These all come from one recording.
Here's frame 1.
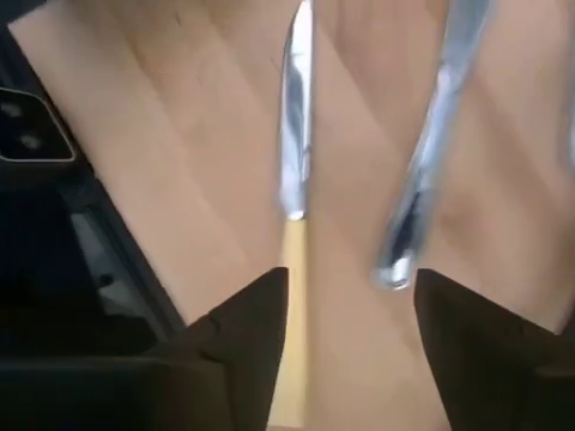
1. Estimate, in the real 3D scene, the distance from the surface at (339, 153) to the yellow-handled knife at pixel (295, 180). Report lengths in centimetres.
2.7 centimetres
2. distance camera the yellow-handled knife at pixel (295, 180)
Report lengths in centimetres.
20.7 centimetres
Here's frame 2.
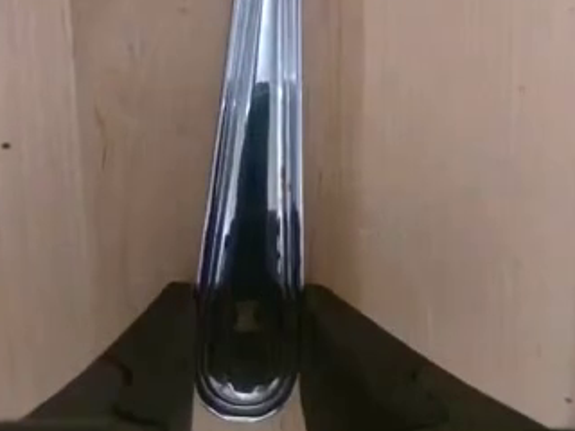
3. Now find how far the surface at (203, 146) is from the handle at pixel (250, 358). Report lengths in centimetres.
3.5 centimetres
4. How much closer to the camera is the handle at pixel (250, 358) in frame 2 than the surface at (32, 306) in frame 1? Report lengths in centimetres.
16.1 centimetres
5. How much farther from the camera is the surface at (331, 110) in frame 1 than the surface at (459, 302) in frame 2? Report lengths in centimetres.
9.5 centimetres
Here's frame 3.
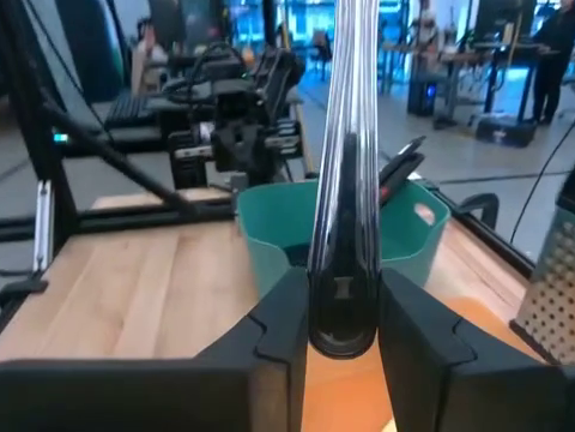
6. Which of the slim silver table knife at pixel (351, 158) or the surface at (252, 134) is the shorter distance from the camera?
the slim silver table knife at pixel (351, 158)
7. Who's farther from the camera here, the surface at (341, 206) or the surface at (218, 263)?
the surface at (218, 263)
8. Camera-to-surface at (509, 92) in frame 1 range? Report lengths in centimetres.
17.3 centimetres
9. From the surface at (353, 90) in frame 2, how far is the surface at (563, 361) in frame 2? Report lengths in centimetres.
6.0 centimetres
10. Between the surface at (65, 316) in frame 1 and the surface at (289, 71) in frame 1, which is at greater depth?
the surface at (65, 316) in frame 1
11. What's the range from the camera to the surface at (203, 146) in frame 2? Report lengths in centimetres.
8.8 centimetres
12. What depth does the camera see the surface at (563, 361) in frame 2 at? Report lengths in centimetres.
10.7 centimetres
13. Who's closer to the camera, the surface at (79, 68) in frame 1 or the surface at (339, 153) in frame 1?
the surface at (339, 153) in frame 1
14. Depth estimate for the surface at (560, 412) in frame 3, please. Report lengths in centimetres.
3.6 centimetres
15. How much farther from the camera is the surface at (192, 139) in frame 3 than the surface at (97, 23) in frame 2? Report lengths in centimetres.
47.5 centimetres
